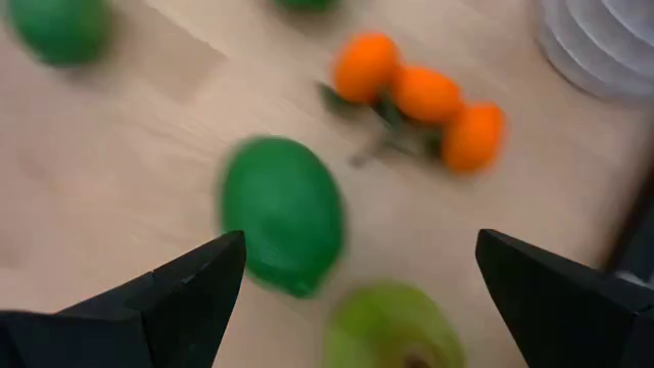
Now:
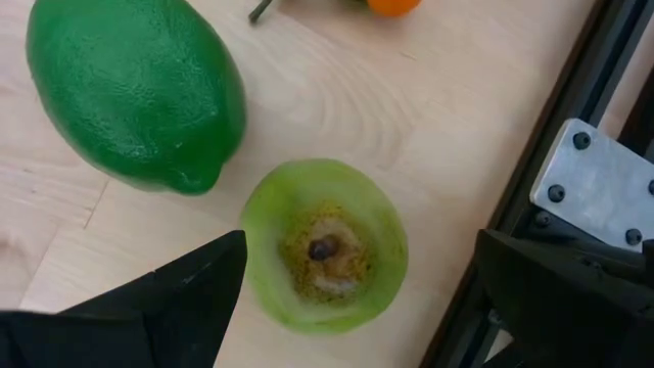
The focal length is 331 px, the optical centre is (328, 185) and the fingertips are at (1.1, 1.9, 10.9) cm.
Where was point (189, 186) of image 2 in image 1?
[300, 288]
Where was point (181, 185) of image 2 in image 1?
[295, 286]
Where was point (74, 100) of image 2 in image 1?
[239, 221]
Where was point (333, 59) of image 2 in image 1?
[412, 199]
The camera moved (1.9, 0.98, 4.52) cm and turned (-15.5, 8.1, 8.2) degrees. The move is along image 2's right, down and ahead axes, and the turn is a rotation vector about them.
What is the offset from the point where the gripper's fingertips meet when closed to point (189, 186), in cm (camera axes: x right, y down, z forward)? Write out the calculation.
Same point in image 1: (300, 288)
Lens distortion: small
Corrected for the turn = (300, 288) rotated by (15.5, -8.1, -8.2) degrees = (263, 203)
Parallax in x = 263 - 189 = 74 px
Pixels from centre = 263 - 328 = -65 px
Depth = (focal length × move right - pixels from centre × move ahead) / parallax = (331 × 1.9 - (-65) × 4.52) / 74 = (628.9 - (-293.8)) / 74 = 922.7 / 74 = 12.5 cm
Right of the camera = (x - centre x) × depth / focal length = (189 - 328) × 12.5 / 331 = -5.2 cm
Down from the camera = (y - centre y) × depth / focal length = (186 - 185) × 12.5 / 331 = 0.0 cm
Offset = (right, down, depth) - fingertips = (-5.2, 0.0, 12.5) - (1.1, 1.9, 10.9) = (-6.3, -1.9, 1.6) cm
Between the fingers? no
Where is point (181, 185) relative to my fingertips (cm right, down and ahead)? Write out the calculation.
Same point in image 1: (295, 286)
Lens distortion: small
Corrected for the turn = (295, 286) rotated by (15.5, -8.1, -8.2) degrees = (258, 202)
Parallax in x = 258 - 181 = 77 px
Pixels from centre = 258 - 328 = -70 px
Depth = (focal length × move right - pixels from centre × move ahead) / parallax = (331 × 1.9 - (-70) × 4.52) / 77 = (628.9 - (-316.4)) / 77 = 945.3 / 77 = 12.3 cm
Right of the camera = (x - centre x) × depth / focal length = (181 - 328) × 12.3 / 331 = -5.5 cm
Down from the camera = (y - centre y) × depth / focal length = (185 - 185) × 12.3 / 331 = 0.0 cm
Offset = (right, down, depth) - fingertips = (-5.5, 0.0, 12.3) - (1.1, 1.9, 10.9) = (-6.6, -1.9, 1.4) cm
Between the fingers? no
